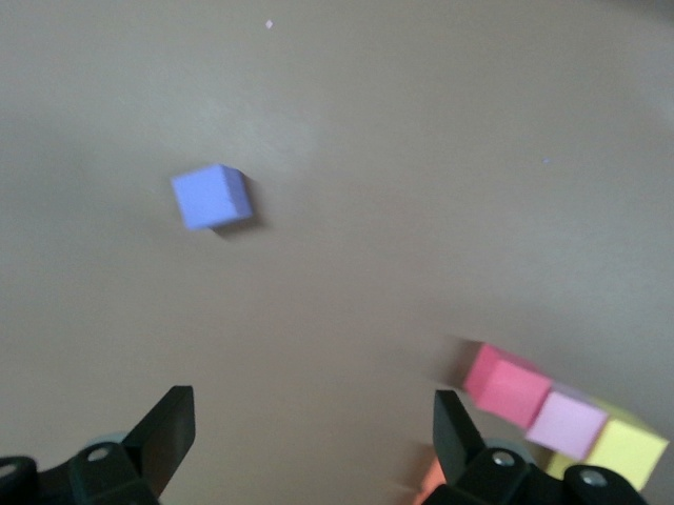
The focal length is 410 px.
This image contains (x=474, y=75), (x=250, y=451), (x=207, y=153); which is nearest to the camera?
(x=474, y=75)

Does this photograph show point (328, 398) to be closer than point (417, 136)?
No

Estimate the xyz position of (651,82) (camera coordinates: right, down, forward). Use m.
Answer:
(0.345, -0.194, 0.449)

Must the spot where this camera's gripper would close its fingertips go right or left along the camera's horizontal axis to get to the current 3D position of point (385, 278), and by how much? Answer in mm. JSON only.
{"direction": "right", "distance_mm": 66}

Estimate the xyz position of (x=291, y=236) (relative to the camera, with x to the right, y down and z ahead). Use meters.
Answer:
(-0.060, -0.026, 0.503)

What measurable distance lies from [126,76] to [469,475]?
0.571m

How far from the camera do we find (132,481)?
0.090 metres

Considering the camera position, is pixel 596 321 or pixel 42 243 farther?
pixel 42 243

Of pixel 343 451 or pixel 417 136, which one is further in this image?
pixel 343 451

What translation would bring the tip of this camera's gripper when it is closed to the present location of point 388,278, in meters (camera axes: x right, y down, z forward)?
(0.068, -0.036, 0.332)

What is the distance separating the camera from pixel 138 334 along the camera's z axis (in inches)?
21.00

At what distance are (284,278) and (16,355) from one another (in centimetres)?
39.2

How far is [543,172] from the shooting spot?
468 millimetres

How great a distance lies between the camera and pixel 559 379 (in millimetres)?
490

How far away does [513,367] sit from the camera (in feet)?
1.423

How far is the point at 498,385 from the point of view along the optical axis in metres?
0.437

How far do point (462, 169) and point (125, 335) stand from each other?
18.77 inches

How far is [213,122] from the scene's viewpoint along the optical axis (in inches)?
19.59

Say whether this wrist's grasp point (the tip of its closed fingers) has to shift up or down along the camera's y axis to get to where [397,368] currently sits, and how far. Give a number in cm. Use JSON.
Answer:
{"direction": "down", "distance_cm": 7.7}

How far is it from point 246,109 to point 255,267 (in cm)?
19.3

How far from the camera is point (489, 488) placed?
0.303ft

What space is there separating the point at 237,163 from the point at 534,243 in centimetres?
36.8

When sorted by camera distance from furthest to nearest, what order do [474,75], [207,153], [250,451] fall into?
[250,451] > [207,153] > [474,75]

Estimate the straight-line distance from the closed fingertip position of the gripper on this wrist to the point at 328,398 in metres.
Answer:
0.373

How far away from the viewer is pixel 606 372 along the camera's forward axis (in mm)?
484

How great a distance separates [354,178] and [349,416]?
0.298m

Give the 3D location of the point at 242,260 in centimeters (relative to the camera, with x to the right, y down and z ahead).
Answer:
(-12.2, 0.4, 51.1)
